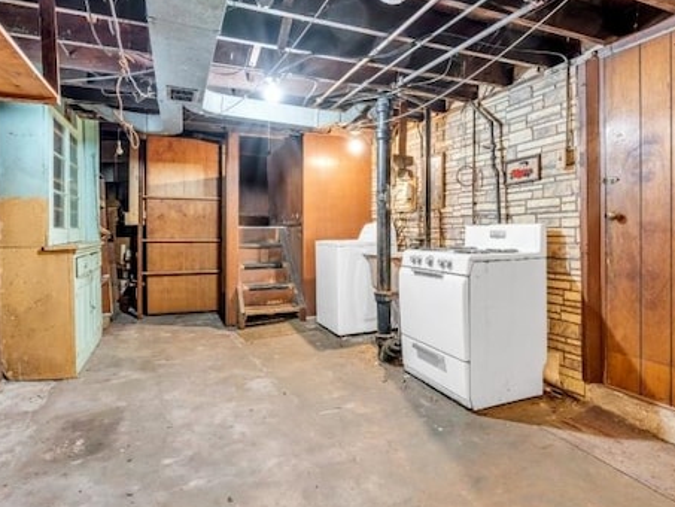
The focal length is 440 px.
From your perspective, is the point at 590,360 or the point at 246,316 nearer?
the point at 590,360

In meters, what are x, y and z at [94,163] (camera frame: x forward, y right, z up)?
(4.94, -2.65, 1.00)

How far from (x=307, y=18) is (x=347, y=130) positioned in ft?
9.22

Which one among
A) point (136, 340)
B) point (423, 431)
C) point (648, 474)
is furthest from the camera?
point (136, 340)

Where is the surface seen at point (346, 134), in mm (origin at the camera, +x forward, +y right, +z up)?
(5398, 119, 1482)

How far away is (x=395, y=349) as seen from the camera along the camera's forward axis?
3.85 meters

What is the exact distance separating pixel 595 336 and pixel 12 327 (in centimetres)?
418

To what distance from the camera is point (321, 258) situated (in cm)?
501

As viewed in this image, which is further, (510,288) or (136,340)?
(136,340)

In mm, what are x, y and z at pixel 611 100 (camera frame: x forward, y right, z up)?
(2639, 1739, 970)

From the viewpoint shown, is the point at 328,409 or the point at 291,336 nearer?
the point at 328,409

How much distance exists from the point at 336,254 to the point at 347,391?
5.76ft

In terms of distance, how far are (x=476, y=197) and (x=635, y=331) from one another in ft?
5.52

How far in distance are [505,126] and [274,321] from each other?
3.38 m

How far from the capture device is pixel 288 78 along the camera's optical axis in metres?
3.70

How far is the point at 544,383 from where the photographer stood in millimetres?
3102

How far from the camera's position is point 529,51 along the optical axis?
2.96m

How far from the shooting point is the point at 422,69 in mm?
3227

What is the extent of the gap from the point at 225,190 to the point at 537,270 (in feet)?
12.5

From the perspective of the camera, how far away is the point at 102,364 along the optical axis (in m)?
3.88

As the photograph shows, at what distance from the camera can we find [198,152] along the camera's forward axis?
5812 mm

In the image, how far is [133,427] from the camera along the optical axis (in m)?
2.69

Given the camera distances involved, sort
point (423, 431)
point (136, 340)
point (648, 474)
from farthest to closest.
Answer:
point (136, 340)
point (423, 431)
point (648, 474)
